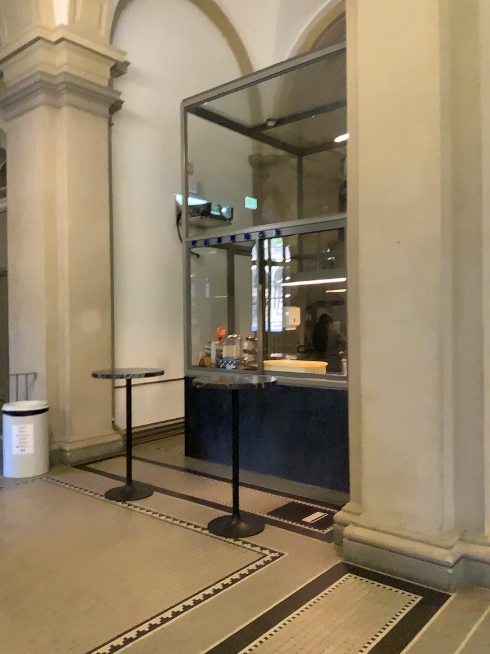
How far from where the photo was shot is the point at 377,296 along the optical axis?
3477 millimetres

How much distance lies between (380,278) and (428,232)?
407 mm

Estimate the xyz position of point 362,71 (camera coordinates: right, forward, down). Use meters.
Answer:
(0.78, 3.56, -1.62)

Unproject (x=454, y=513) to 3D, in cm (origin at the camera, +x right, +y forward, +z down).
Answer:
(128, 331, 118)

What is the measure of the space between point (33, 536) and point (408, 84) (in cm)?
397

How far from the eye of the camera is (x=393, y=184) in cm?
341

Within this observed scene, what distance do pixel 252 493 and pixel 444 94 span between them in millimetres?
3480

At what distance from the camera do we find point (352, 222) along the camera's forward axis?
12.0 ft

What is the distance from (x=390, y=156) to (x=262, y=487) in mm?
3095

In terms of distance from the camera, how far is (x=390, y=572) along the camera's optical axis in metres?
3.32

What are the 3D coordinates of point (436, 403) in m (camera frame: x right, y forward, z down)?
(1.16, 3.28, 0.50)

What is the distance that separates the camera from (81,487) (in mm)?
4996

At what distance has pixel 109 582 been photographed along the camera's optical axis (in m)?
3.23

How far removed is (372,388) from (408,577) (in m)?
1.13

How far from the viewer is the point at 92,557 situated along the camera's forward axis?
3.58 metres

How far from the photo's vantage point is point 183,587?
124 inches

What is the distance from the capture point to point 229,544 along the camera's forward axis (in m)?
3.77

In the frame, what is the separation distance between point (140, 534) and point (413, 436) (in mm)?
2076
